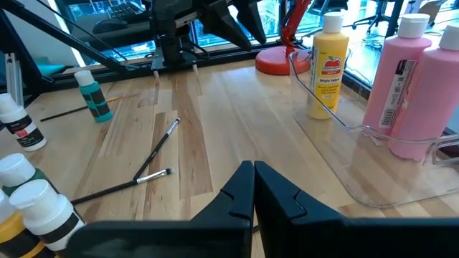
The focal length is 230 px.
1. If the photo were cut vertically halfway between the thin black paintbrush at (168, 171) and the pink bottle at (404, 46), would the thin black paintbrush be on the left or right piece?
left
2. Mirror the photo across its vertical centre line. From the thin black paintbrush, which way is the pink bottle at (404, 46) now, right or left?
left
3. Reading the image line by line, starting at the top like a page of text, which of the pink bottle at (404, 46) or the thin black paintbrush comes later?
the thin black paintbrush
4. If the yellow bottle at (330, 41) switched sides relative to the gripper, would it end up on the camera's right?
no
